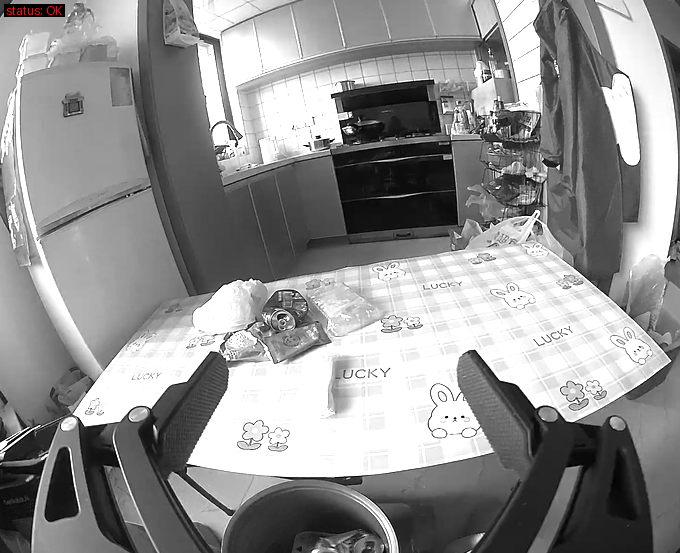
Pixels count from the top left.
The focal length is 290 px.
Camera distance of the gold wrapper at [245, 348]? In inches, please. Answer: 20.3in
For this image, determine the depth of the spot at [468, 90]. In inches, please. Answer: 74.9in
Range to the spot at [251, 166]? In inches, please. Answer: 93.0in
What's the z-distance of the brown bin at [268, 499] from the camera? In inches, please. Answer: 13.7in
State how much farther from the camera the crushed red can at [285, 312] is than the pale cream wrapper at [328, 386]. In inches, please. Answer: 5.9in
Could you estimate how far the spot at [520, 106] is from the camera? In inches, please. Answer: 43.1in
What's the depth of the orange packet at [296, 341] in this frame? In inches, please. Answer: 20.4in
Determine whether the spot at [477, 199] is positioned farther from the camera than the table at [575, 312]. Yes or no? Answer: Yes
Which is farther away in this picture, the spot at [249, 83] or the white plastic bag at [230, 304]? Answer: The spot at [249, 83]
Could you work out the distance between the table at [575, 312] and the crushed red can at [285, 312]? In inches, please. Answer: 23.0in
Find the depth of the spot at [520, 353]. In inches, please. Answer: 15.1in
